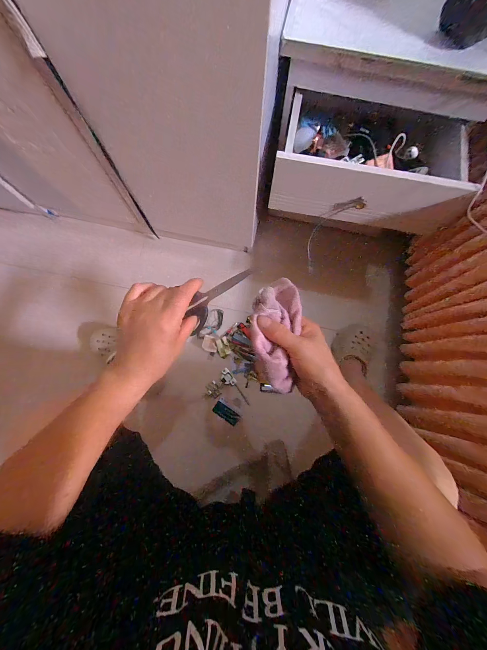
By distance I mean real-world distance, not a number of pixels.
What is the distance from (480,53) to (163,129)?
2.841 feet

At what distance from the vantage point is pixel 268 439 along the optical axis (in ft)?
2.294

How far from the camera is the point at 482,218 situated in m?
0.559

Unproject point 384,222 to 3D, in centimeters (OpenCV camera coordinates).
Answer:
(35.5, -25.7, 60.1)

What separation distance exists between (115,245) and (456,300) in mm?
1199

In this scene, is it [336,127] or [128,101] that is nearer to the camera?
[336,127]

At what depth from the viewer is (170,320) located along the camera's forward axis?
0.256 metres

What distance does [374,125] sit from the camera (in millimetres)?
587

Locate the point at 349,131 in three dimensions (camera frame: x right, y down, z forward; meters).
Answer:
(0.268, -0.487, 0.600)

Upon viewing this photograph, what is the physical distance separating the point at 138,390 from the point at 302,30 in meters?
0.787

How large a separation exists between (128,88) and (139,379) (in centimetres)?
104.5

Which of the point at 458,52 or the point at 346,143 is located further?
the point at 346,143

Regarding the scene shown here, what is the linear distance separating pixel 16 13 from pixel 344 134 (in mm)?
625

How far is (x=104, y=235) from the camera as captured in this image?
1.007 meters

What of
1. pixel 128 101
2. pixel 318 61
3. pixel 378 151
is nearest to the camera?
pixel 318 61

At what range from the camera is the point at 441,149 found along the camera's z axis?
0.531m

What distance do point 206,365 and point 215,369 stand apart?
3.1 cm

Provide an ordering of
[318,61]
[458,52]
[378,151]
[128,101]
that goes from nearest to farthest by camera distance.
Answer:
[458,52]
[318,61]
[378,151]
[128,101]

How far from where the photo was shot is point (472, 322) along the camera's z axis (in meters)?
0.547

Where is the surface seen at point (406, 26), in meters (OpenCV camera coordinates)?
(0.312, -0.573, 0.458)

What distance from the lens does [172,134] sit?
2.780ft

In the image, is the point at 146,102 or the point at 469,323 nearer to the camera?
the point at 469,323

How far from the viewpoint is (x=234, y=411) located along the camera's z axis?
754 mm
